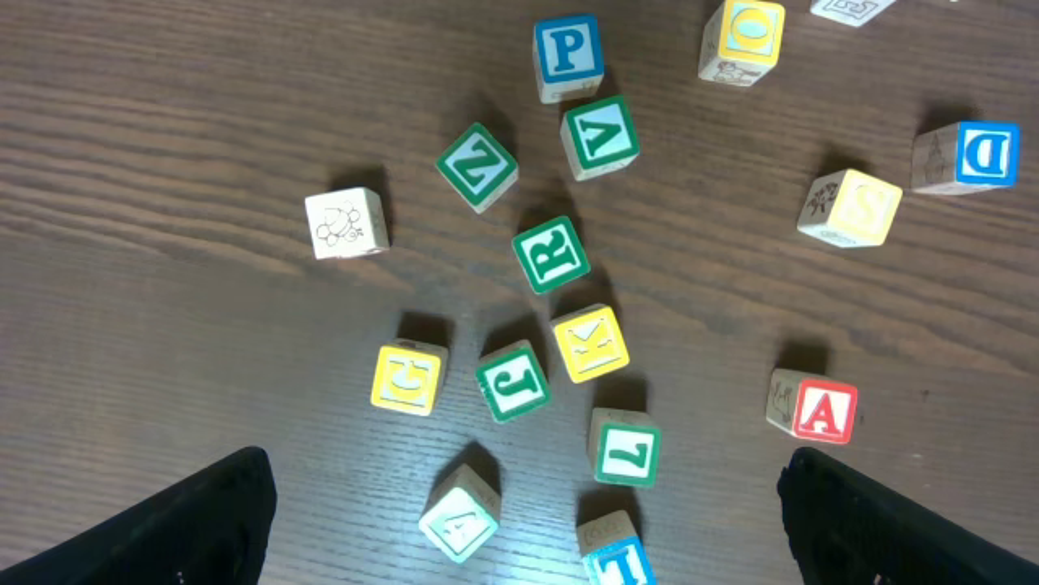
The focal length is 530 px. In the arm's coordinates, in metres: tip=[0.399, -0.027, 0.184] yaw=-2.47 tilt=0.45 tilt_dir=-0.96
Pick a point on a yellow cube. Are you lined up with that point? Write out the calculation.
Yellow cube: at (586, 330)
Going straight down, the gripper lands at: (510, 360)
Gap right in the image ≈ 0.037 m
Gap up in the image ≈ 0.016 m
Image right, in the arm's axes = (cos(yaw), sin(yaw)) = (cos(-2.47), sin(-2.47)) = (-0.783, -0.622)
Image up, in the arm's axes = (-sin(yaw), cos(yaw)) = (0.622, -0.783)
Move = gap right × image right + gap up × image up = 0.037 × (-0.783, -0.622) + 0.016 × (0.622, -0.783) = (-0.019, -0.036) m
Goal = tip + move = (0.399, -0.027) + (-0.019, -0.036) = (0.380, -0.063) m
Distance to move = √((-0.019)² + (-0.036)²) = 0.041 m
Lined up (within 0.02 m)? 0.041 ≥ 0.02, so no
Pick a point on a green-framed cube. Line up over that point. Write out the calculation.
Green-framed cube: at (478, 168)
Going straight down, the gripper lands at: (510, 360)
Gap right in the image ≈ -0.017 m
Gap up in the image ≈ 0.093 m
Image right, in the arm's axes = (cos(yaw), sin(yaw)) = (cos(-2.47), sin(-2.47)) = (-0.783, -0.622)
Image up, in the arm's axes = (-sin(yaw), cos(yaw)) = (0.622, -0.783)
Move = gap right × image right + gap up × image up = -0.017 × (-0.783, -0.622) + 0.093 × (0.622, -0.783) = (0.071, -0.062) m
Goal = tip + move = (0.399, -0.027) + (0.071, -0.062) = (0.470, -0.089) m
Distance to move = √(0.071² + (-0.062)²) = 0.094 m
Lined up before moving (within 0.02 m)? 0.094 ≥ 0.02, so no
